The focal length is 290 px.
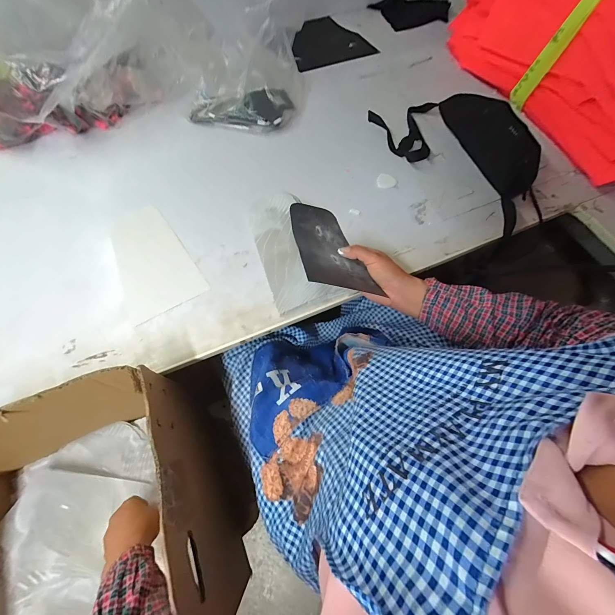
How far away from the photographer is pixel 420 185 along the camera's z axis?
593 millimetres

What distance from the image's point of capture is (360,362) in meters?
0.386

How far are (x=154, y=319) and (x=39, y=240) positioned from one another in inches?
13.09

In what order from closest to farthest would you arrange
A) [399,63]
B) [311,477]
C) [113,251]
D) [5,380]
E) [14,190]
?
1. [311,477]
2. [5,380]
3. [113,251]
4. [14,190]
5. [399,63]

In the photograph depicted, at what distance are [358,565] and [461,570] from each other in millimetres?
74

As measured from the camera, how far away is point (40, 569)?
46.8 centimetres

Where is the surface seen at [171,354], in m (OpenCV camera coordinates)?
(-0.221, 0.077, 0.467)

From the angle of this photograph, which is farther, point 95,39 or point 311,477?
point 95,39

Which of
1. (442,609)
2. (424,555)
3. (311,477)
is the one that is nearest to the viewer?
(442,609)

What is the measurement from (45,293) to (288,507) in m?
0.547

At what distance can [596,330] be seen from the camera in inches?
11.87

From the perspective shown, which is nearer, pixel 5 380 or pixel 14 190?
pixel 5 380

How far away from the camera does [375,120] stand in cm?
66.2

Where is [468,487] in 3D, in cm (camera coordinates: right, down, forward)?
(9.8, 11.0, 17.7)

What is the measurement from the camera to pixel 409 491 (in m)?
0.191

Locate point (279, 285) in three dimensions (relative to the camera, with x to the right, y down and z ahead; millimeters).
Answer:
(-49, -39, 506)

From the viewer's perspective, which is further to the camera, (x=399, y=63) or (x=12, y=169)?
(x=399, y=63)

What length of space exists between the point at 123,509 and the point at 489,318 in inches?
22.90

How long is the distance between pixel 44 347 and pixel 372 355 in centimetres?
52.0

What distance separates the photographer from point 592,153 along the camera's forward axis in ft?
1.824

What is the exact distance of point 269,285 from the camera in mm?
509

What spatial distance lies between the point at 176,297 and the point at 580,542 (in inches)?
20.79

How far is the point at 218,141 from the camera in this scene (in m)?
0.642
